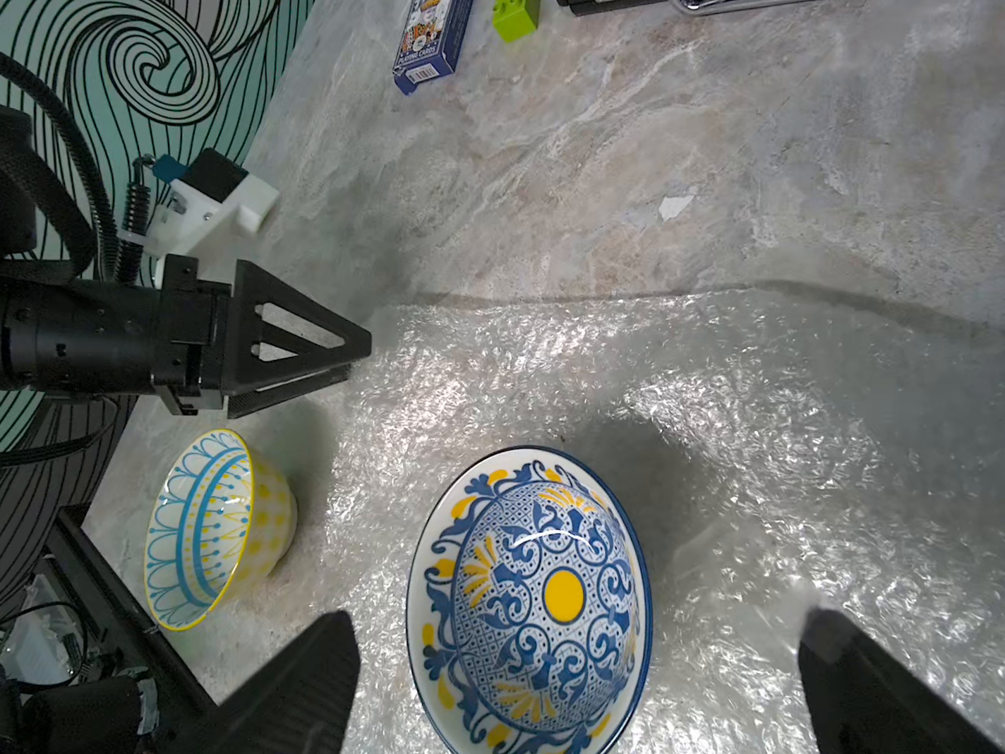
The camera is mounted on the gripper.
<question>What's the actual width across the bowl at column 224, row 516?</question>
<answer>Approx. 119 mm</answer>
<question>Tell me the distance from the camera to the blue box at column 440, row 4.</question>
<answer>Approx. 435 mm</answer>
